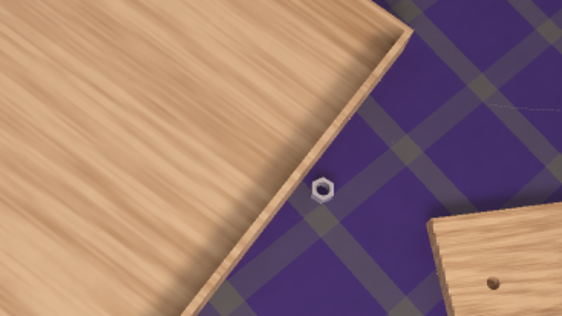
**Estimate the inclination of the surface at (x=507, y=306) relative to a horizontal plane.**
0°

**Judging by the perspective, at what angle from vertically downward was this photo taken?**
24°

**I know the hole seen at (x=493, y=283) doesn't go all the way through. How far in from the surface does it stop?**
0.2 inches

